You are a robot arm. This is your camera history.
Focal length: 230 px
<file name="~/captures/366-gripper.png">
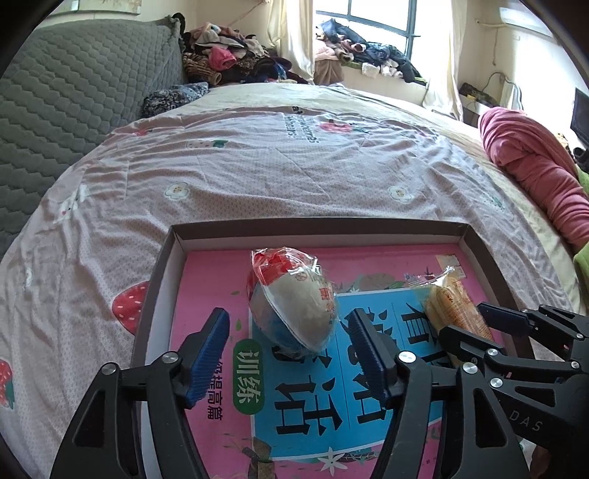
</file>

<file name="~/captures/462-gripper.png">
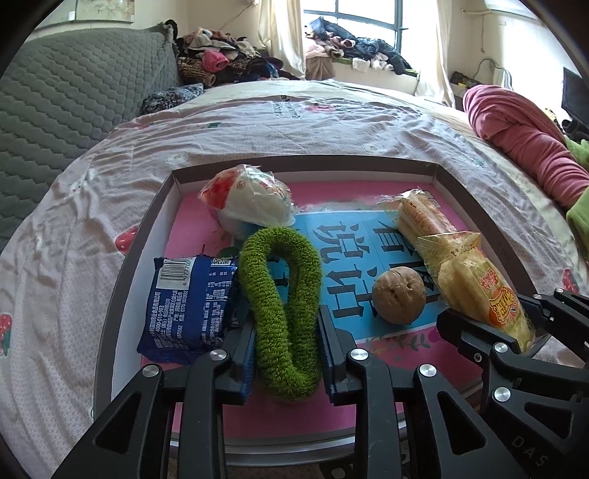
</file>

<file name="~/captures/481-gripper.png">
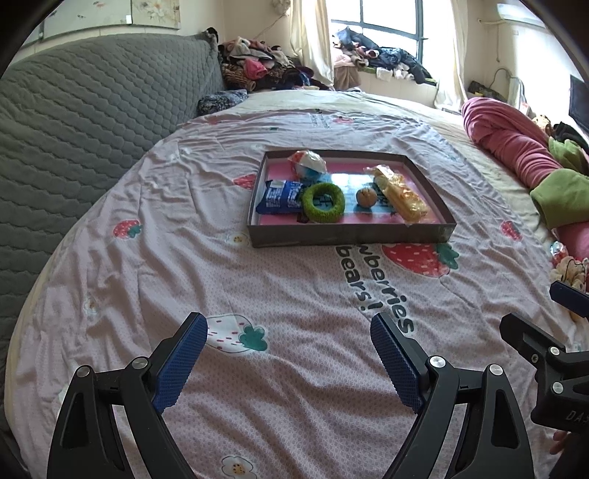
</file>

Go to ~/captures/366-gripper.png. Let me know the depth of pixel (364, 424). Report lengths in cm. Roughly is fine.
About 11 cm.

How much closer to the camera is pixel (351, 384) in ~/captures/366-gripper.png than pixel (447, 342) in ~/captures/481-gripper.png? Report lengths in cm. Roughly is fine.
5 cm.

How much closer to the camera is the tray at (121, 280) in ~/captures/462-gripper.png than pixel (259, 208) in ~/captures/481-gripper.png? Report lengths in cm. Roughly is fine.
22 cm.

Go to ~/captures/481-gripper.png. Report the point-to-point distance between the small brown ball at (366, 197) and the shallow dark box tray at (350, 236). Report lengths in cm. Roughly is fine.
About 8 cm.

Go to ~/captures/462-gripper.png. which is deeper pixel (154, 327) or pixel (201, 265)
Pixel (201, 265).

